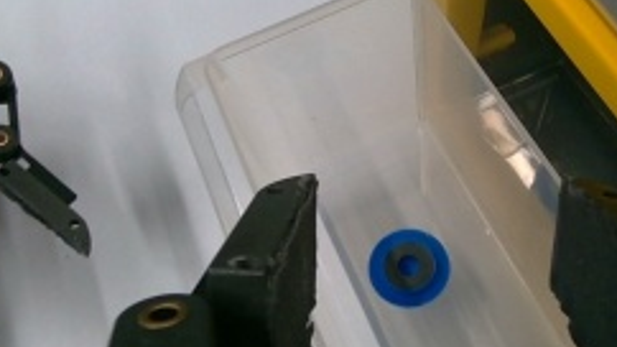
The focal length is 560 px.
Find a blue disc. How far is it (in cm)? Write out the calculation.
Position in the image: (411, 261)
Opposite edges: (381, 240), (435, 294)
Apparent size = √((435 − 381)² + (294 − 240)²) = 76 px
True size ≈ 2.7 cm
Depth = focal length × true size ÷ apparent size = 560 × 2.7 ÷ 76 = 19.9 cm
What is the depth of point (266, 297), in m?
0.071
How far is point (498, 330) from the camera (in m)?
0.219
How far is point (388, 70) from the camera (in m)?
0.201
